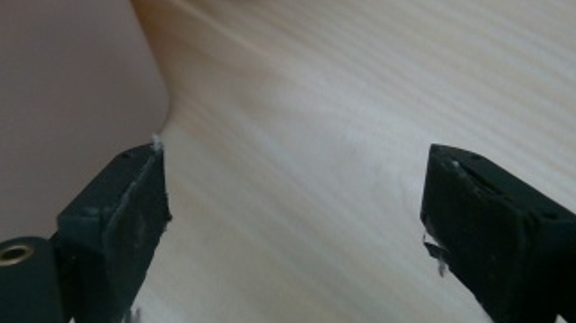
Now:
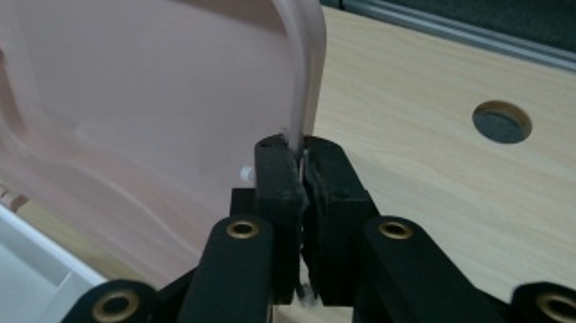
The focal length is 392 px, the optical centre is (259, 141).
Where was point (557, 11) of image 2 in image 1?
out of view
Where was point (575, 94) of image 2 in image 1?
out of view
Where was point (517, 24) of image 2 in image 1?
out of view
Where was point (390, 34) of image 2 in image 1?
out of view
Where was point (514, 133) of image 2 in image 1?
out of view
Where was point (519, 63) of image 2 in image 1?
out of view
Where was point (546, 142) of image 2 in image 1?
out of view
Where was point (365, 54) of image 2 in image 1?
out of view
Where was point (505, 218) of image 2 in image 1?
out of view
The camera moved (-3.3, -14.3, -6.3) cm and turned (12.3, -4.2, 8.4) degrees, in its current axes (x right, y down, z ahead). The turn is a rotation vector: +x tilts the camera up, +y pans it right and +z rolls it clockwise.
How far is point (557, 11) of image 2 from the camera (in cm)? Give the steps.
In image 1: out of view, so can't triangulate
Depth ≈ 127.4 cm
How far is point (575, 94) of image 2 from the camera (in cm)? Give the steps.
In image 1: out of view, so can't triangulate
Depth ≈ 36.3 cm
